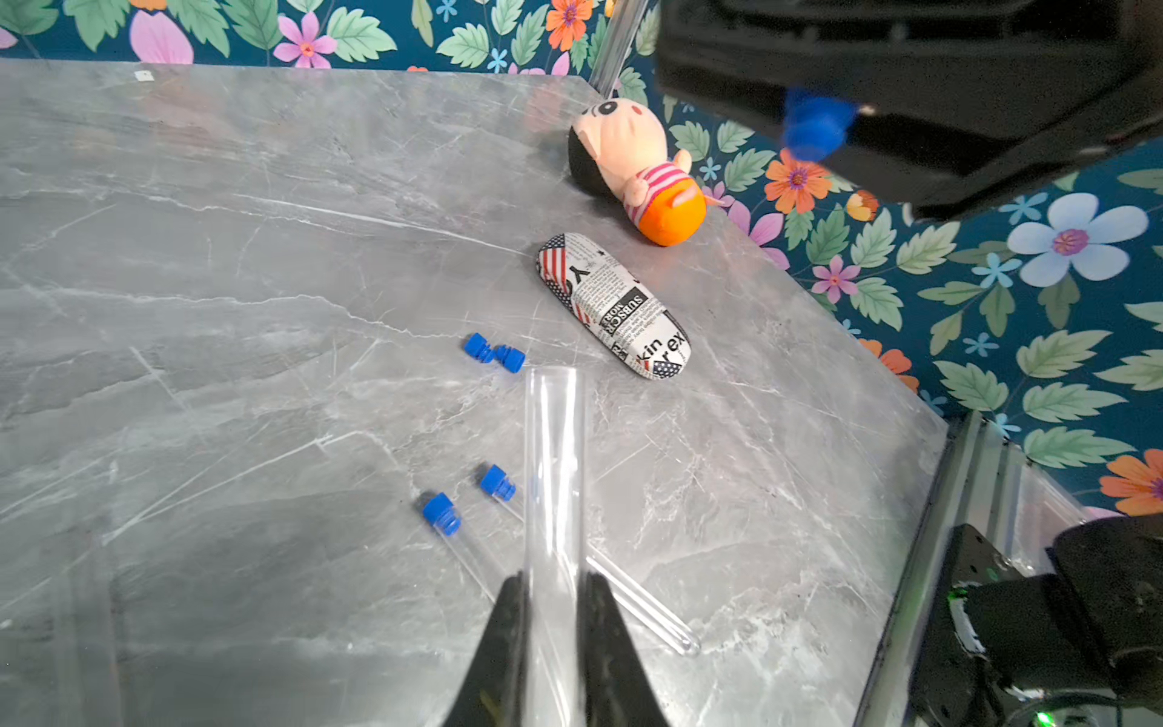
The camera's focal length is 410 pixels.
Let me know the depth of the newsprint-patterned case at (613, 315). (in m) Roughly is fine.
0.34 m

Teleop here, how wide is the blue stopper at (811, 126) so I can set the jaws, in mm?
14 mm

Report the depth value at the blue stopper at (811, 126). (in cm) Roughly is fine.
9 cm

